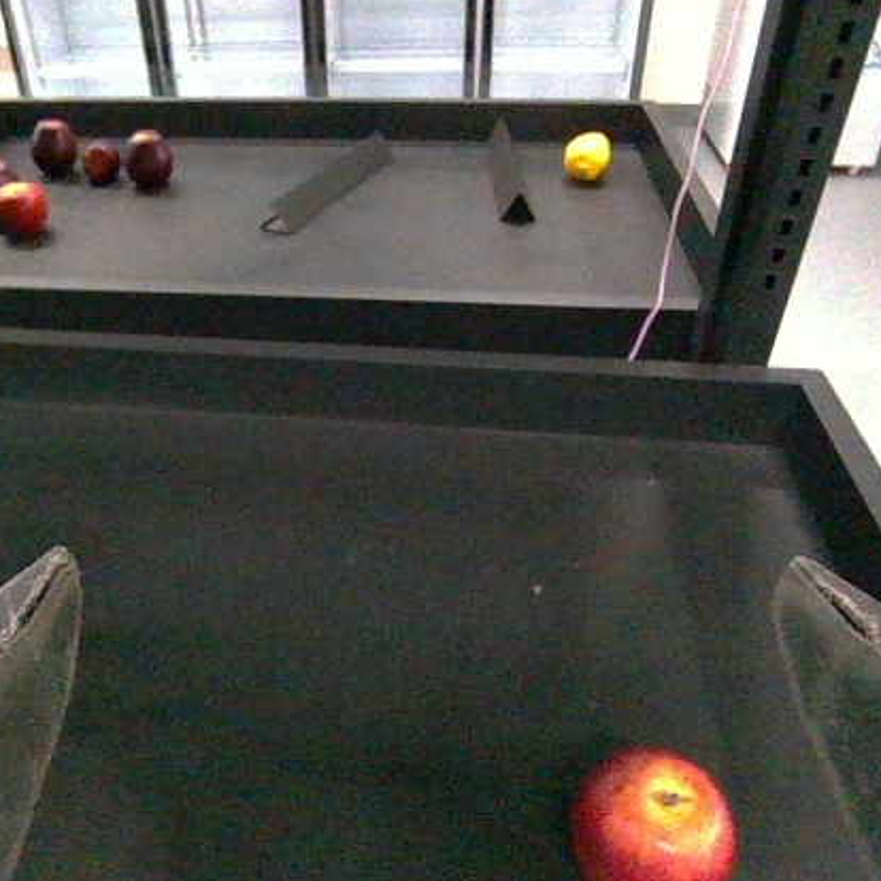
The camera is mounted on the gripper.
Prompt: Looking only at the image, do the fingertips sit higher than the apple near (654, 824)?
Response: yes

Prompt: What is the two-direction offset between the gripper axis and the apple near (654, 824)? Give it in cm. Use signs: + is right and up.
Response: [14, -32]

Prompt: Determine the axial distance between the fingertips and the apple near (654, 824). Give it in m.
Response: 0.18

